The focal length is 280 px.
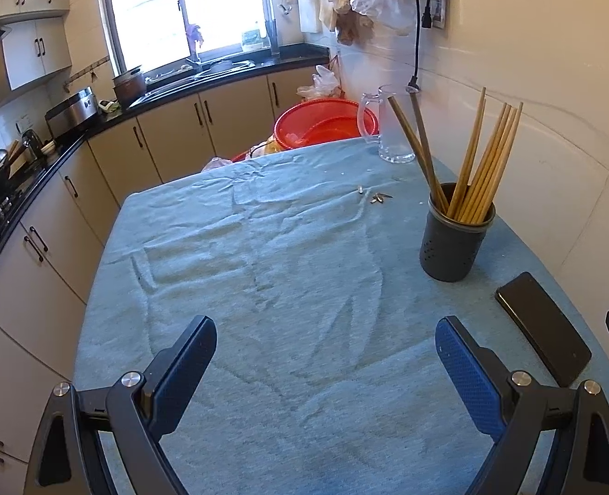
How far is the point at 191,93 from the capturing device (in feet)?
4.01

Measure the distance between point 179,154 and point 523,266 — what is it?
5.276 ft

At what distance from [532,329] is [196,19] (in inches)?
88.05

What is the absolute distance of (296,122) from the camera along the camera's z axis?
95.4cm

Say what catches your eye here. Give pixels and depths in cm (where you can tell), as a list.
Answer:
- phone (543, 328): 24.1 cm
- clear glass mug (386, 126)
- dark grey holder (456, 238): 27.4 cm
- red basin (324, 123): 99.3 cm

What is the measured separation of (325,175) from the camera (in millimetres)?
526

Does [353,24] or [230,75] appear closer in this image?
[353,24]

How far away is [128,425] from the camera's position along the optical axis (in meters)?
0.05

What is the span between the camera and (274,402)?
25.3 centimetres

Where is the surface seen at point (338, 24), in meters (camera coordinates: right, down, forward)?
(0.112, -0.852, 0.832)

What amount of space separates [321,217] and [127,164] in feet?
4.81

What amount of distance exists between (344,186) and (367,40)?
0.74 metres

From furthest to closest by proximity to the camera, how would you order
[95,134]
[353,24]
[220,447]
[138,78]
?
[138,78] → [95,134] → [353,24] → [220,447]

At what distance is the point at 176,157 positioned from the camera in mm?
1436

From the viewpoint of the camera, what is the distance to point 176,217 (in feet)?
1.61

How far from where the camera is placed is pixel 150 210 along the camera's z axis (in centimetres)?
52.8

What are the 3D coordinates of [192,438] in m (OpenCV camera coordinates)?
(-0.119, 0.196, 0.226)

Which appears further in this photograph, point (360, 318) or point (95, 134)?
point (95, 134)
